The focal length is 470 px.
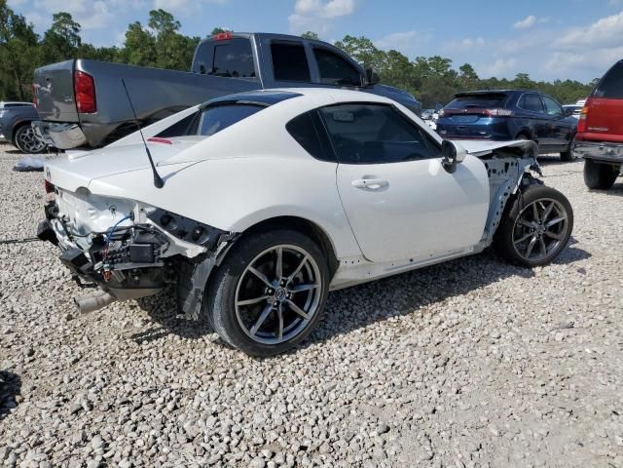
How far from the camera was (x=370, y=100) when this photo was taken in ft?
11.5

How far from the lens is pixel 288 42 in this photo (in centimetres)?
683

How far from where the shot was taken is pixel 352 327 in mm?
3385

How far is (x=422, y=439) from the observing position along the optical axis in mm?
2326

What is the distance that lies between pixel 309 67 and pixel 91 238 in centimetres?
507

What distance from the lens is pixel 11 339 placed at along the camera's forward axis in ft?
10.1

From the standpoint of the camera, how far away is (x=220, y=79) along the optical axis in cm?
668

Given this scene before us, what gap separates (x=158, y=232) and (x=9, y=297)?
1.97 metres

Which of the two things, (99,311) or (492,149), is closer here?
(99,311)

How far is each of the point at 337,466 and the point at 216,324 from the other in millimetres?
1076

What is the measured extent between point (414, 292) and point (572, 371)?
1332mm

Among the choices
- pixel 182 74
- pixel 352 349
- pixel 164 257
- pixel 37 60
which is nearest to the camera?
pixel 164 257

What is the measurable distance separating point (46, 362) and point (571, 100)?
68556 millimetres

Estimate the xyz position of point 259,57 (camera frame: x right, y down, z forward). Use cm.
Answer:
(-73, -248, 665)

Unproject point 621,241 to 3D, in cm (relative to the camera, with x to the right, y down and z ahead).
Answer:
(348, 8, 532)

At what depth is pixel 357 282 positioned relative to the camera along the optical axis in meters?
3.37

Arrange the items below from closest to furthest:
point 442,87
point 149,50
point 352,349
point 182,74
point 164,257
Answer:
point 164,257 < point 352,349 < point 182,74 < point 149,50 < point 442,87

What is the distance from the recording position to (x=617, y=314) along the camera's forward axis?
3594 mm

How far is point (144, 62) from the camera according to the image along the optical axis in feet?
123

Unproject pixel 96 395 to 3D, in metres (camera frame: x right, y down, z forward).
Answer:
(-1.17, 0.88, 2.58)

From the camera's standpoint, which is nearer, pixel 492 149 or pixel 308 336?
pixel 308 336

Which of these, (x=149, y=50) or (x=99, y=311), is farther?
(x=149, y=50)

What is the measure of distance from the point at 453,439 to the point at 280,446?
33.3 inches
